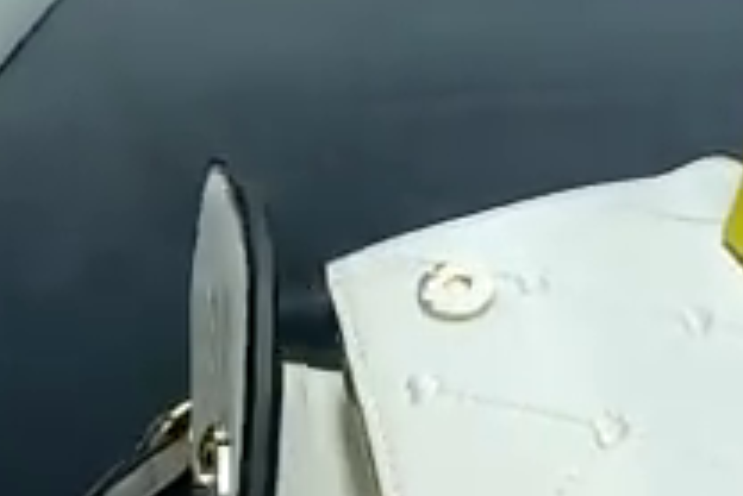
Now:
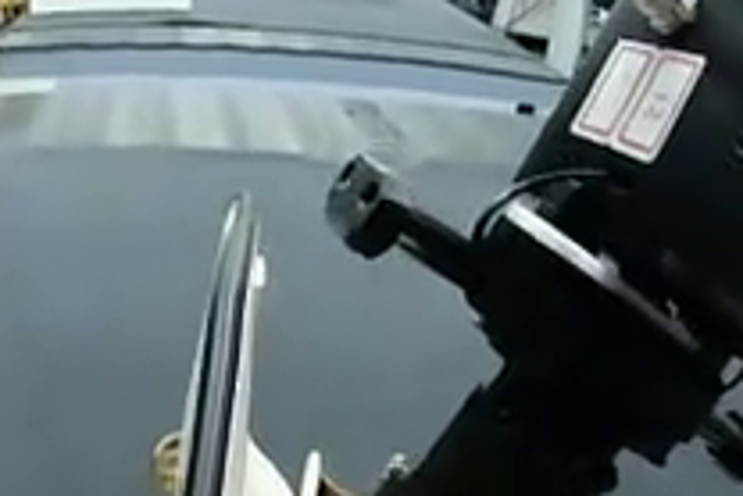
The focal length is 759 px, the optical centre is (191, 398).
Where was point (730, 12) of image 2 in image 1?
moved
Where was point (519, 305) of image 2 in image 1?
moved
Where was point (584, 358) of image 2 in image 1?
moved
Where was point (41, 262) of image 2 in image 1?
[157, 33]
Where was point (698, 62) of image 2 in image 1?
moved
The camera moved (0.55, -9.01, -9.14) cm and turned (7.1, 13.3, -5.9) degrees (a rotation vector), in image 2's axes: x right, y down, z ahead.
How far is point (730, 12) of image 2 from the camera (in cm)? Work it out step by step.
Match in image 1: it moved, so can't triangulate
Depth: about 10.2 cm
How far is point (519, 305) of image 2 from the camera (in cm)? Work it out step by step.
Match in image 1: it moved, so can't triangulate
Depth: about 13.6 cm
